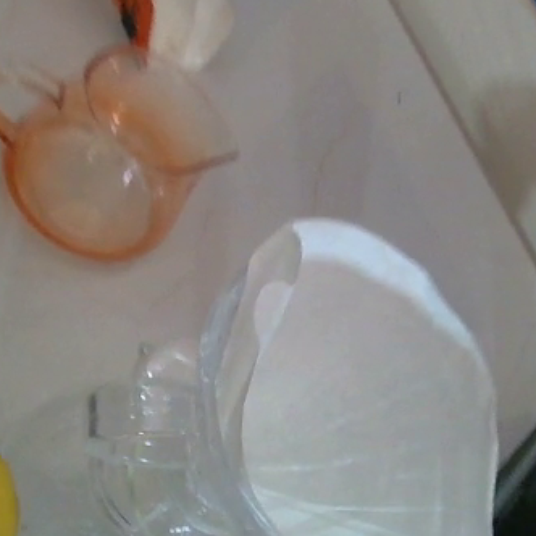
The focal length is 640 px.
(1) Given the fingertips' 14 centimeters straight-line range, does the filter lie in range? Answer yes or no.
Solution: yes
(2) Which direction, right or left, gets the pitcher over to the filter?
Solution: right
(3) When the filter is moved over to the pitcher, does it end up farther from the camera or closer to it?
Solution: farther
(4) Which way, up or down in the image, would the pitcher have to slide to end up at the filter?
Solution: down
